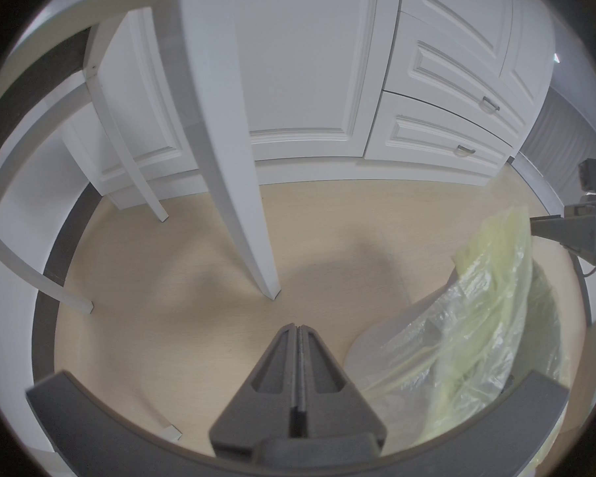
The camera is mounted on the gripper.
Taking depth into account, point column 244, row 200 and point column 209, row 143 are 44 mm apart.
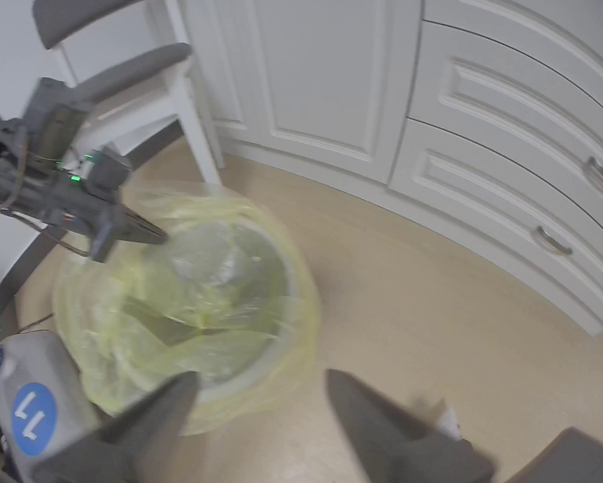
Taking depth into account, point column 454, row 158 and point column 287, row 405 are 562 mm apart.
